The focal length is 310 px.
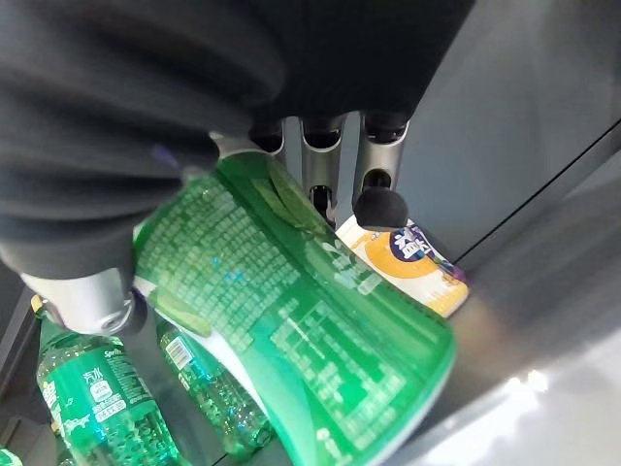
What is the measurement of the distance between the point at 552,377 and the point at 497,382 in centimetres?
1.6

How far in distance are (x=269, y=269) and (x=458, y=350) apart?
0.364 feet

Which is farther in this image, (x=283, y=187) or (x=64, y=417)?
(x=64, y=417)

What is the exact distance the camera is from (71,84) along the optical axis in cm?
4.6

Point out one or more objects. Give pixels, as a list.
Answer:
- glossy green can [291,320]

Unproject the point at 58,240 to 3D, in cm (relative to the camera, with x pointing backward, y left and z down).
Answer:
(-5.3, 4.0, -0.1)

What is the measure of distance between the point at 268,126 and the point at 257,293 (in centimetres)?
5.4

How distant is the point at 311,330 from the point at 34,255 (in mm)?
54

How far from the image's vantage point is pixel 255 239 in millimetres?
71

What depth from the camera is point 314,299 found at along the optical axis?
70 mm

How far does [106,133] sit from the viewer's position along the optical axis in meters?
0.049

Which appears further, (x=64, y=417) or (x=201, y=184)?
(x=64, y=417)

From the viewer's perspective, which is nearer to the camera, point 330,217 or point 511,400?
point 511,400

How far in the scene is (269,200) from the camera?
76 mm

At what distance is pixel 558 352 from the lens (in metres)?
0.092

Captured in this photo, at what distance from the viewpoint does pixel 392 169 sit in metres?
0.121

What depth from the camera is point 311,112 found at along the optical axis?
9.0 centimetres

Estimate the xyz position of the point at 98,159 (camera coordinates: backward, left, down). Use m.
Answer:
(-0.051, 0.032, -0.015)
